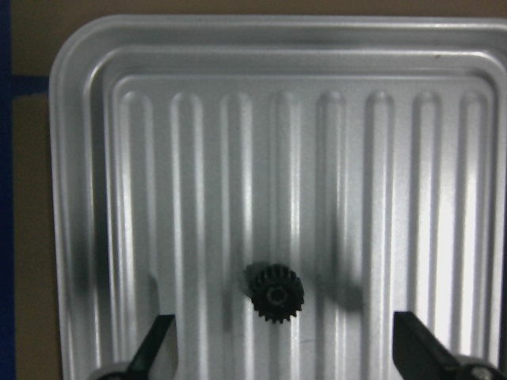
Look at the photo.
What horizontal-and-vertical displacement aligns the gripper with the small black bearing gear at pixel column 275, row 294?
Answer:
Left 0.3 centimetres / up 1.6 centimetres.
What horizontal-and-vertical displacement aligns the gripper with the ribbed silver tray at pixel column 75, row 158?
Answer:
Left 8.5 centimetres / up 7.1 centimetres.
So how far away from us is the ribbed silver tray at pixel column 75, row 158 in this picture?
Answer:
About 15.0 centimetres.
